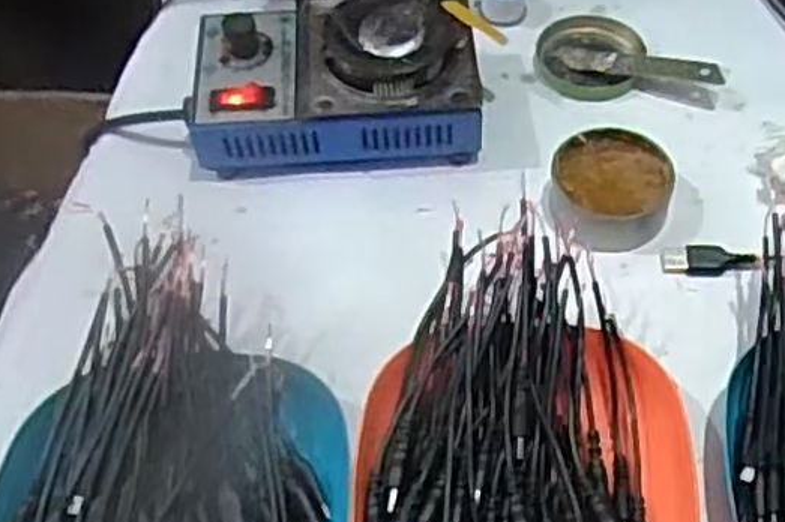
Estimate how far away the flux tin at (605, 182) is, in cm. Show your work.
Edge pixels: (550, 178), (676, 178)
Actual span ≈ 6.7 cm
Span in the image = 676 - 550 = 126 px
Focal length ≈ 970 px
Depth = focal length * actual span / span in the image = 970 * 6.7 / 126 = 51.6 cm
